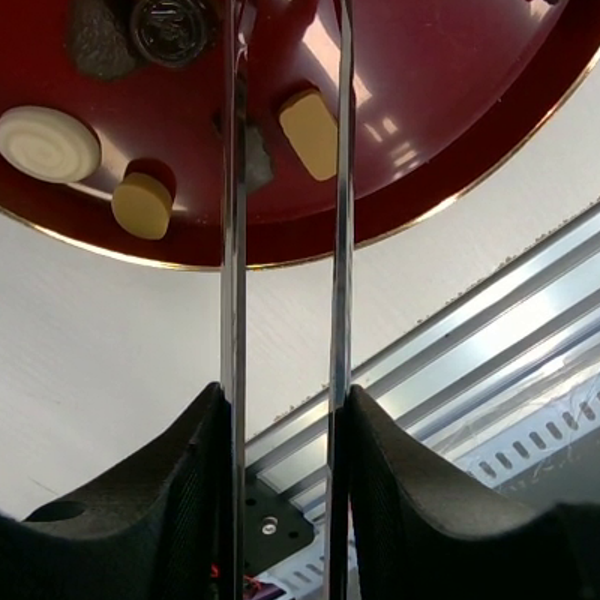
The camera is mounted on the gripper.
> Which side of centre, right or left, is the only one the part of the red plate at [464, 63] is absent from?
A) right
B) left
B)
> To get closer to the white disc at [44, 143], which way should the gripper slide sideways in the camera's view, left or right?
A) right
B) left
B)
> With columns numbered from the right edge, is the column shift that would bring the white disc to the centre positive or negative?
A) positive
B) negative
B)
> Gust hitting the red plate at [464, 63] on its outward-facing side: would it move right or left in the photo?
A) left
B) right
A)
